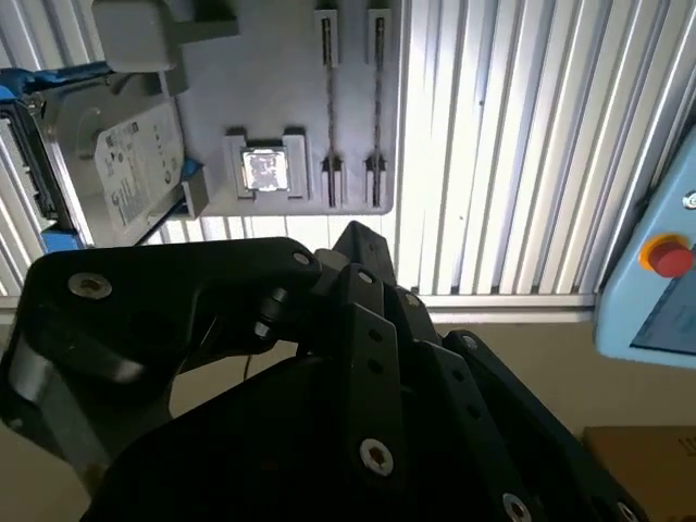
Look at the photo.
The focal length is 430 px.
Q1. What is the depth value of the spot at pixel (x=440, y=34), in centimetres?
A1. 31

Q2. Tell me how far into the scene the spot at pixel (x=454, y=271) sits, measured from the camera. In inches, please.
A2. 16

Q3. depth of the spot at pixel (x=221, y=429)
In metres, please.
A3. 0.06

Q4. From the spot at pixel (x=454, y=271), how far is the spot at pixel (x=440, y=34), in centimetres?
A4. 21

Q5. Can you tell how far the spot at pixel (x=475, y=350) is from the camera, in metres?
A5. 0.11

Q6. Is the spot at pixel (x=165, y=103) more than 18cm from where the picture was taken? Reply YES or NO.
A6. YES.

